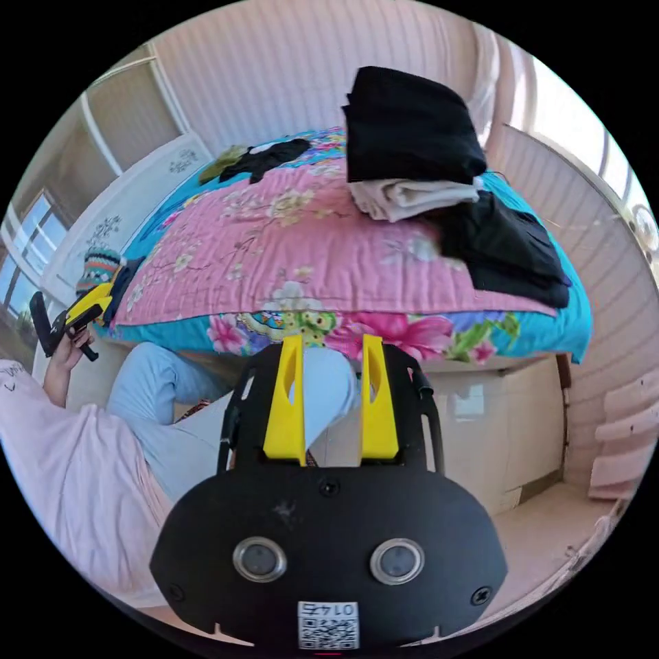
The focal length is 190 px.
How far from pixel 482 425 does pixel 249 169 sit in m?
2.254

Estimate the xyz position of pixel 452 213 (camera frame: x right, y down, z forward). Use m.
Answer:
(0.360, -0.367, 0.441)

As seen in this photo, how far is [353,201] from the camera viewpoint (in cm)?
59.1

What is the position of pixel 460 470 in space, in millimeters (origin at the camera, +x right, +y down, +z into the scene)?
(765, 794, 819)

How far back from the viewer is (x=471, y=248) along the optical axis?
0.409 metres

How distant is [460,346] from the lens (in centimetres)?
43.1

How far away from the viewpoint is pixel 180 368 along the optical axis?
0.622 metres

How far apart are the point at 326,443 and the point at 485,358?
86.9 cm

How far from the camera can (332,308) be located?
0.461 metres

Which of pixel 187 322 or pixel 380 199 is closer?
pixel 380 199

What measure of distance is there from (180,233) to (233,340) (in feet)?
2.584

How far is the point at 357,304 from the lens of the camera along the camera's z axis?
0.454m

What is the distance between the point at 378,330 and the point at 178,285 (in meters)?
0.709

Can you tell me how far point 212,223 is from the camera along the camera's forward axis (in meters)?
0.712

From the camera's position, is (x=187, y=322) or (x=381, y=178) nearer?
(x=381, y=178)

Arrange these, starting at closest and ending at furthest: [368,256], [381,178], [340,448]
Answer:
[381,178]
[368,256]
[340,448]

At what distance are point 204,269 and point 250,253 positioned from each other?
186 millimetres

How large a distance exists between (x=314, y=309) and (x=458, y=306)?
1.172 ft

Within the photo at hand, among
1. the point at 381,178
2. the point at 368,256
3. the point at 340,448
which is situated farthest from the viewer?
the point at 340,448

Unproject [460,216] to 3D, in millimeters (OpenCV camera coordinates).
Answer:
(368, -341, 416)

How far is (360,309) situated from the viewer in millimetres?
452

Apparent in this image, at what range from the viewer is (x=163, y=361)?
0.540m

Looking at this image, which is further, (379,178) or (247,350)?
(247,350)
